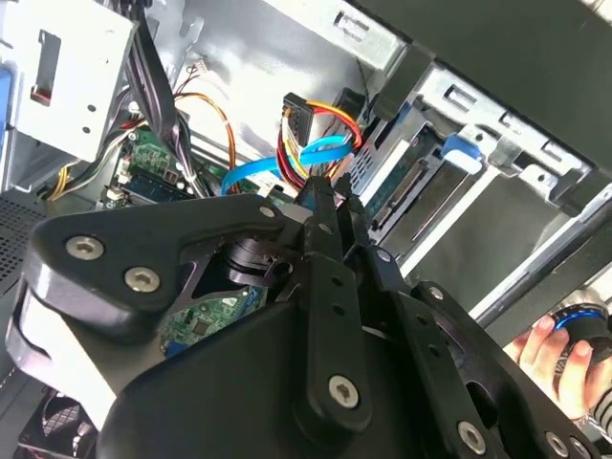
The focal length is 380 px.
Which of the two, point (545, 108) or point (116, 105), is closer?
point (545, 108)

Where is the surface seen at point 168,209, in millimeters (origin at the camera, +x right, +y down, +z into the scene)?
(-32, -4, 90)

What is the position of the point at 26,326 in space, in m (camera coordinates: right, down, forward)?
(-0.053, 0.019, 0.072)

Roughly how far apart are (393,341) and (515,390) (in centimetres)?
3.1

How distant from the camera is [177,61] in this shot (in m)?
0.233

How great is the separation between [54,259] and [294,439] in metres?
0.050

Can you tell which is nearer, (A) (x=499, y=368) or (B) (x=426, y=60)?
(A) (x=499, y=368)

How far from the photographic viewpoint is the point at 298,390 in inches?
2.48

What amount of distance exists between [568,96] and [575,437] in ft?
0.357

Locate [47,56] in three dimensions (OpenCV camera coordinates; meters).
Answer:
(-0.095, -0.064, 0.139)

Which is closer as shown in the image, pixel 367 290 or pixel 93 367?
pixel 93 367

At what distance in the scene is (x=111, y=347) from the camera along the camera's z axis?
65 millimetres

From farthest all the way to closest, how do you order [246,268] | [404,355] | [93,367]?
[246,268] → [404,355] → [93,367]

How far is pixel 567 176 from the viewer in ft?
0.518

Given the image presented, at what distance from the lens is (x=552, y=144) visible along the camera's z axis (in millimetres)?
144

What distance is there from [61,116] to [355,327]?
0.145 m

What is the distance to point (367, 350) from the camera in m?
0.086

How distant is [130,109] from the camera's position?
0.260 meters

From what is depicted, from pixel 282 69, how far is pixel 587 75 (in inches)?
8.28

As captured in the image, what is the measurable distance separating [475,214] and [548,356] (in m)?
0.228

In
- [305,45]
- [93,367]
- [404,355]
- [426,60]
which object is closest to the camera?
[93,367]

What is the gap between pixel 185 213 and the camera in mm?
92

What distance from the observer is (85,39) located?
0.445 ft
